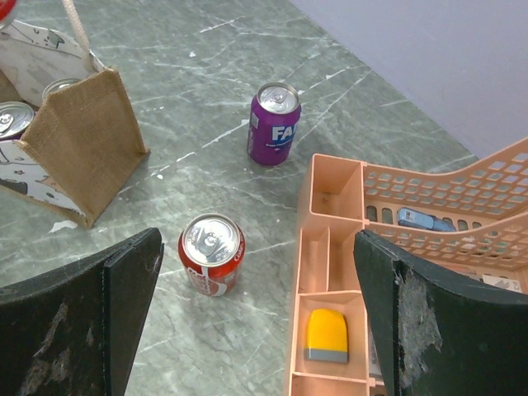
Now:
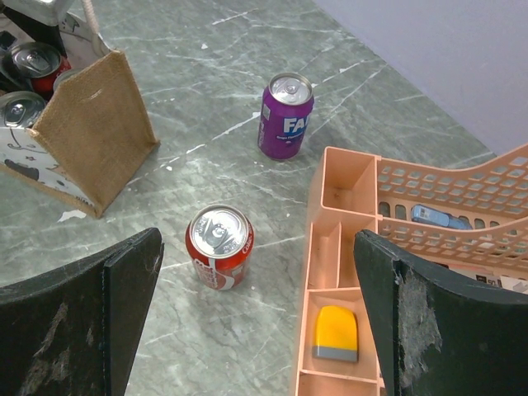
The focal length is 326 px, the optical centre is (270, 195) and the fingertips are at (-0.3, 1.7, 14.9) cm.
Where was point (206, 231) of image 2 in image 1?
[198, 240]
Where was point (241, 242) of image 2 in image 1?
[233, 250]
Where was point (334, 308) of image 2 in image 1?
[324, 311]
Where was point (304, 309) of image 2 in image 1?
[295, 313]
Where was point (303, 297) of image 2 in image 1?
[294, 301]
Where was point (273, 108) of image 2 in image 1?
[261, 117]
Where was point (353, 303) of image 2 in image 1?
[343, 305]
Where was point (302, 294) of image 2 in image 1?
[293, 298]
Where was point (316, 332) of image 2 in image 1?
[307, 335]
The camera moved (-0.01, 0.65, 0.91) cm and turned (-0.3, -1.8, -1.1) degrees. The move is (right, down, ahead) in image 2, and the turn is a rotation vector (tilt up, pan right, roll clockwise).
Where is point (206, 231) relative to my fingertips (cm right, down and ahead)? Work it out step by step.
In image 1: (198, 240)
Lens distortion: small
Corrected for the turn = (198, 240) rotated by (0.3, 1.8, 1.1) degrees = (208, 237)
Shift in y = 237 - 231 = 6 px, too small to triangulate
Depth by eye ≈ 29.8 cm
Right of the camera = (x - centre x) · depth / focal length = (206 - 270) · 29.8 / 326 = -5.9 cm
Down from the camera = (y - centre y) · depth / focal length = (231 - 195) · 29.8 / 326 = 3.3 cm
Offset = (right, down, depth) - fingertips = (-5.9, 3.3, 29.8) - (-0.3, 1.7, 14.9) = (-5.6, 1.6, 14.9) cm
Between the fingers? no
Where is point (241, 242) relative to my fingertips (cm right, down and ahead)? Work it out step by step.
In image 1: (233, 250)
Lens distortion: small
Corrected for the turn = (233, 250) rotated by (0.3, 1.8, 1.1) degrees = (242, 247)
Shift in y = 247 - 242 = 5 px, too small to triangulate
Depth by eye ≈ 29.8 cm
Right of the camera = (x - centre x) · depth / focal length = (241 - 270) · 29.8 / 326 = -2.7 cm
Down from the camera = (y - centre y) · depth / focal length = (242 - 195) · 29.8 / 326 = 4.3 cm
Offset = (right, down, depth) - fingertips = (-2.7, 4.3, 29.8) - (-0.3, 1.7, 14.9) = (-2.4, 2.6, 14.9) cm
Between the fingers? no
